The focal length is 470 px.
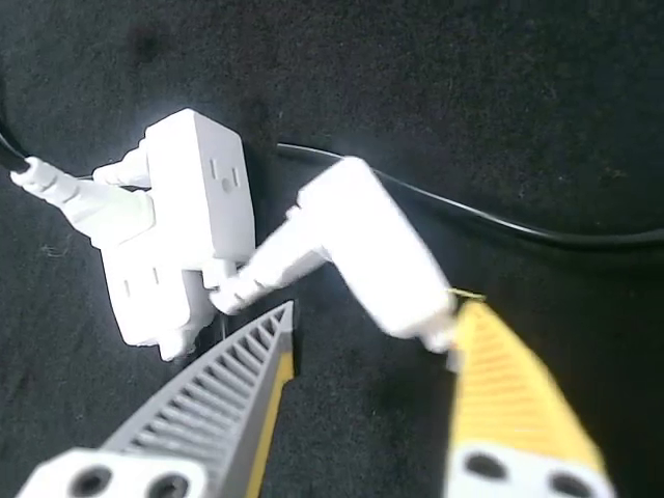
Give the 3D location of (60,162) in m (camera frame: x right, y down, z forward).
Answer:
(-0.115, -0.036, 0.210)

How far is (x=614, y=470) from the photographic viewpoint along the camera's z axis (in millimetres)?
119

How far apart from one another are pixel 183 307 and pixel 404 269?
7.4cm

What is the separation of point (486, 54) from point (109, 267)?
14.4 centimetres

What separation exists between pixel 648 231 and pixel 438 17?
0.095 metres

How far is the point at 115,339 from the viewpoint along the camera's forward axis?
180 mm

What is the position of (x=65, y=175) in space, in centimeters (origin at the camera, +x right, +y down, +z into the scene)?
(-7.6, -2.0, 14.1)

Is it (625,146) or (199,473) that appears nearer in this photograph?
(199,473)

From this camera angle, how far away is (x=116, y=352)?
0.585 feet

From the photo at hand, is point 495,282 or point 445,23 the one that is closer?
point 495,282

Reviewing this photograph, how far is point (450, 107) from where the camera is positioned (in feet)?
0.502

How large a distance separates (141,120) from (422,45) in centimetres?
11.7

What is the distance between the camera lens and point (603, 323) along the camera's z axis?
0.415 feet

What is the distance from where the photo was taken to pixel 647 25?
137 mm

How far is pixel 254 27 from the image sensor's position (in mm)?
188

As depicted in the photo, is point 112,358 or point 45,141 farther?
point 45,141

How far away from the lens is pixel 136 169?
0.163m

